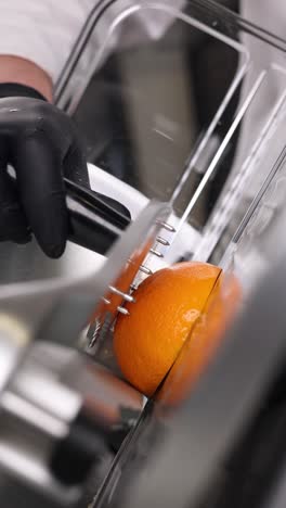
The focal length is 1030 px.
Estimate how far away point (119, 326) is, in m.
0.57
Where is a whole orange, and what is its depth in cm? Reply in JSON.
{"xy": [161, 321], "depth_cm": 54.5}
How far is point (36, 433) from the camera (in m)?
0.41
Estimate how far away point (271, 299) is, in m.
0.37
